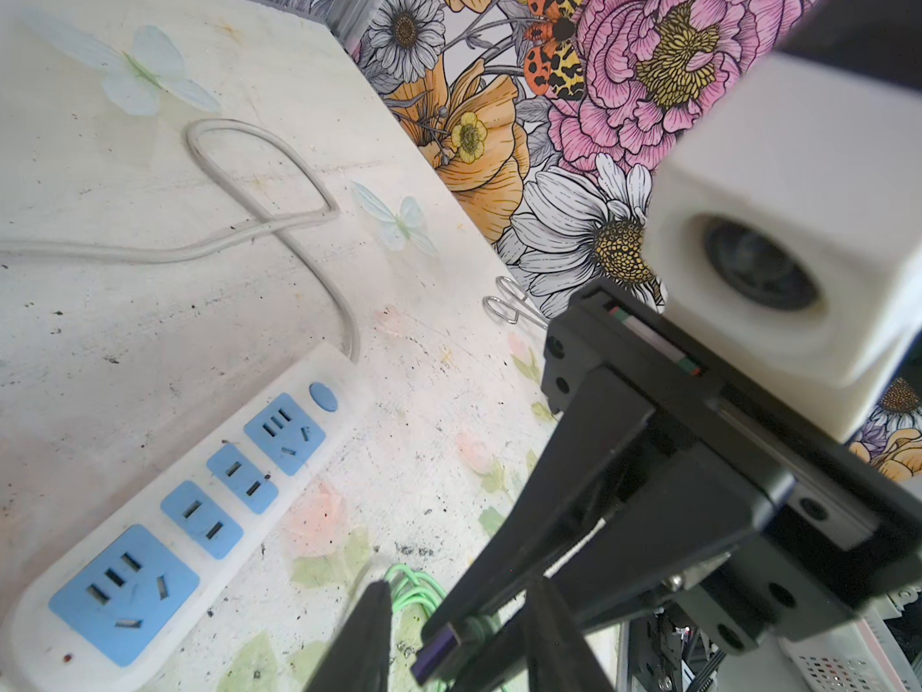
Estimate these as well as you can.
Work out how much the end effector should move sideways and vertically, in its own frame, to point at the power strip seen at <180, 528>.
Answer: 11.9 centimetres to the left, 5.4 centimetres down
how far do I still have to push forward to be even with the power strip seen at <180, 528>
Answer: 7.1 centimetres
